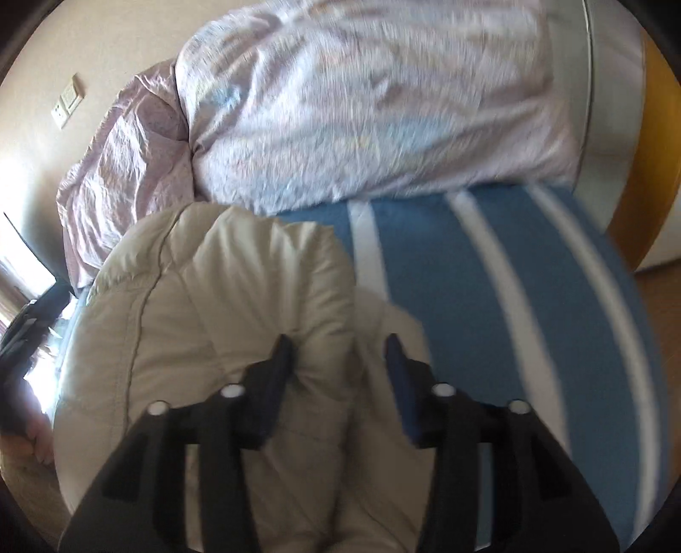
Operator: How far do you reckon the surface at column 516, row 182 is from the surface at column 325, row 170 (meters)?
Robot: About 0.264 meters.
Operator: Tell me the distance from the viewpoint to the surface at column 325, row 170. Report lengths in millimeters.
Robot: About 292 millimeters.
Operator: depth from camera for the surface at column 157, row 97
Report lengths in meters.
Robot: About 0.279 meters.
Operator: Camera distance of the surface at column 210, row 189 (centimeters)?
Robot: About 35.0 centimeters.
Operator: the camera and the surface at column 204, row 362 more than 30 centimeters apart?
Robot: No.
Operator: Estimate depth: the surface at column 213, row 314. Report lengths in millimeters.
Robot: About 132 millimeters.
